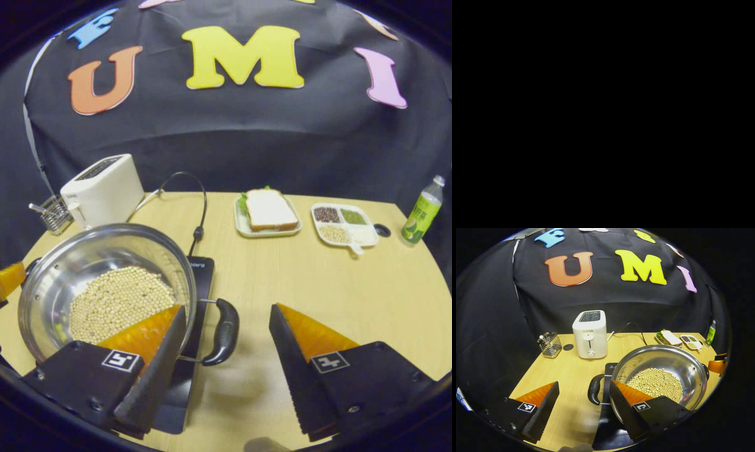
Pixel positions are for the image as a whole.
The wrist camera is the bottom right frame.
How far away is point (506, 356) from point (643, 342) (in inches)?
31.98

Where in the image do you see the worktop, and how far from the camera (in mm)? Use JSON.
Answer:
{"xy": [561, 377], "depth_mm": 298}

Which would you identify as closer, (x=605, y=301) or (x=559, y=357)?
(x=559, y=357)

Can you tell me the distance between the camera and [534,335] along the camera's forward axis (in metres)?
0.58

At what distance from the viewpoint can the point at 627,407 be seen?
0.08 m

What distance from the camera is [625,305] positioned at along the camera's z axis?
0.56 m

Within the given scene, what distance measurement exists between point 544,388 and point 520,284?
75.0cm

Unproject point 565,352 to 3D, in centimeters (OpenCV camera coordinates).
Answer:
(-18.2, 6.5, 42.6)

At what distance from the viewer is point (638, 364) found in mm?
254

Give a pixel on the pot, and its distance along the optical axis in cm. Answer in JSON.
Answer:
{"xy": [660, 377], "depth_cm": 22.8}

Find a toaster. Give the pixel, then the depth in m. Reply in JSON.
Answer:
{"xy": [590, 333], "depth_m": 0.321}

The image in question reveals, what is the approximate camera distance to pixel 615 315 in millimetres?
584

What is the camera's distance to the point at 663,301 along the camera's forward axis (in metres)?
0.55

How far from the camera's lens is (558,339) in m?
0.42

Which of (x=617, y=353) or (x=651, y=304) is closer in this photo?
(x=617, y=353)

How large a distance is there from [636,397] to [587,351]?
28.5 cm

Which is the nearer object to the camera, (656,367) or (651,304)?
(656,367)

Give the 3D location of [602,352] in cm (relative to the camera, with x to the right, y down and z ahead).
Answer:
(-1.2, 5.4, 37.6)

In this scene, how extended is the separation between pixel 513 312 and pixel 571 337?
434 millimetres

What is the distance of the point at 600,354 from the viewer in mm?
379

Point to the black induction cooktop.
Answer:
(611, 431)
